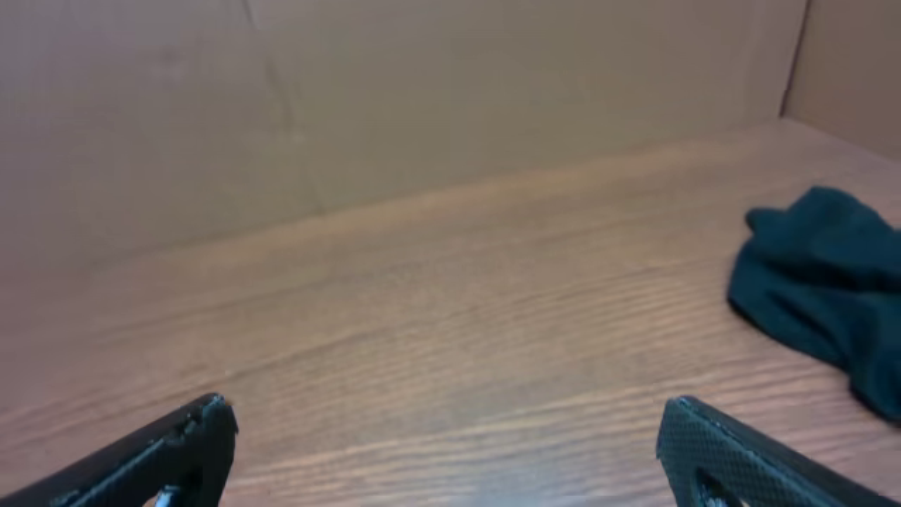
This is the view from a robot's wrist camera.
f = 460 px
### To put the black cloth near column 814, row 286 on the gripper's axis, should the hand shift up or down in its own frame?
down

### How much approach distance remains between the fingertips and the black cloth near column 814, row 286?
about 25.0 centimetres

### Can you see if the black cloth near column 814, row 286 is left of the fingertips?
nope

